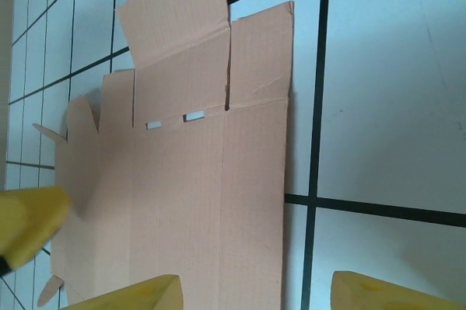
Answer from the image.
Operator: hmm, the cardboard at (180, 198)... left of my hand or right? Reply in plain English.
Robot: In this image, the cardboard at (180, 198) sits on the gripper's left.
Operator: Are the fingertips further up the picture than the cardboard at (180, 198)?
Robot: No.
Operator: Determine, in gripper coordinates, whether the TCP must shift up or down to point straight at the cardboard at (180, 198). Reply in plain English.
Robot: To aim directly at the cardboard at (180, 198), the end effector must shift, in its own frame, down.
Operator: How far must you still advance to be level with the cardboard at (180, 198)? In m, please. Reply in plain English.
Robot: Only counting the approach direction, the cardboard at (180, 198) is forward of the fingertip plane by 0.092 m.
